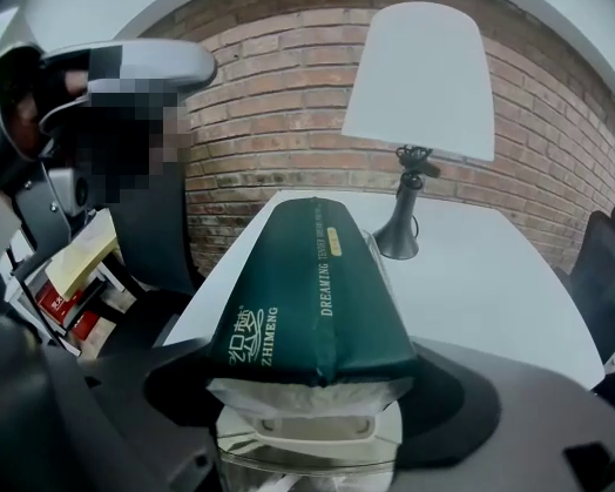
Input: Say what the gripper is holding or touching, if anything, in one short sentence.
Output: The gripper is holding a dark green soft pack with ZHIMENG printed on it.
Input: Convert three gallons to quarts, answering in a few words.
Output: Twelve quarts
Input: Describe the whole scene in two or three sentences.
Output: A wide-angle view looks over a white table with a lamp that has a white shade and a dark base, set against a brick wall. A dark green pack with light lettering is in front of the camera, between the dark parts of a gripper. On the left, a pixelated area covers part of the view below a white and grey device, with a yellow item and some red items lower down.
Input: Quick one: depth of point [371, 207]? (Unit: cm)
Output: Somewhere near 46.4cm.
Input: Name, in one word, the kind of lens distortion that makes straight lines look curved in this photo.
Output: Fisheye
